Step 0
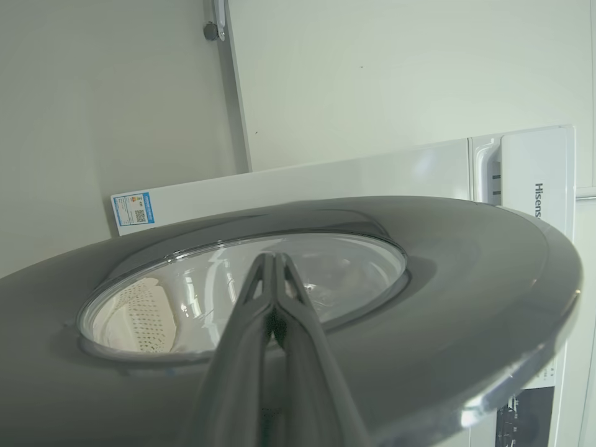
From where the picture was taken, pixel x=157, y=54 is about 31.7 inches away.
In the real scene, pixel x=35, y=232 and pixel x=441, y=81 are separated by 39.2 inches, point to point.
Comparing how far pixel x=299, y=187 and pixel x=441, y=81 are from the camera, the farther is pixel x=441, y=81.
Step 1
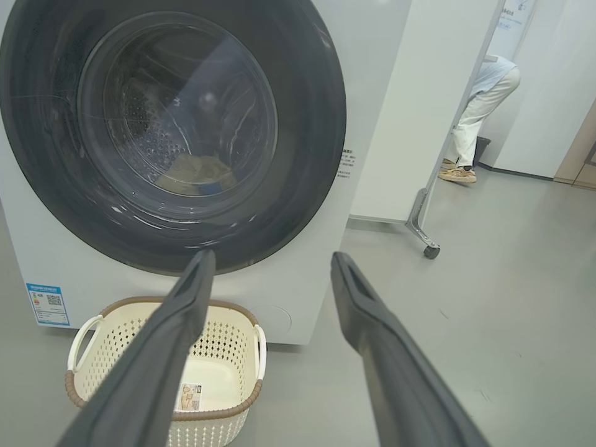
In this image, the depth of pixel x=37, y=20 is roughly 12.0 inches.
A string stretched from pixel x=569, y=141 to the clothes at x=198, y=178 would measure 166.5 inches.
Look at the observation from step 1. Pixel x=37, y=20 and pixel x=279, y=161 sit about 13.4 inches from each other.
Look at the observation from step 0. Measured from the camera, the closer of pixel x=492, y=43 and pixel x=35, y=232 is pixel x=35, y=232.
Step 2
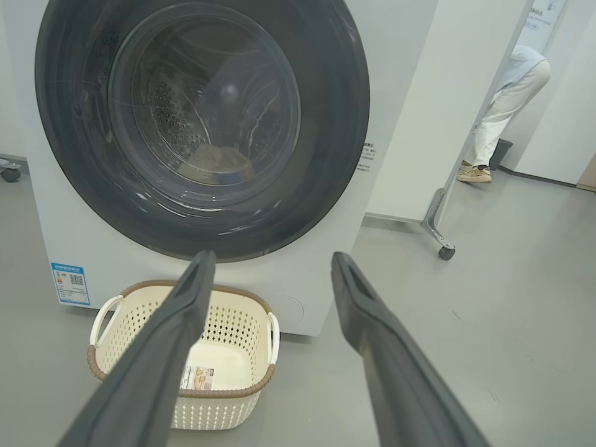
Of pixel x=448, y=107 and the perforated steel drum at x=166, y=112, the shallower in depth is the perforated steel drum at x=166, y=112.
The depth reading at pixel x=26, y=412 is 16.8 inches.
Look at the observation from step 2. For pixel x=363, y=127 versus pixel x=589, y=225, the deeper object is pixel x=589, y=225.
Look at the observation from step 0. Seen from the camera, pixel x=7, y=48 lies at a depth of 17.9 inches.
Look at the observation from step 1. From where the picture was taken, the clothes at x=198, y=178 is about 19.5 inches away.
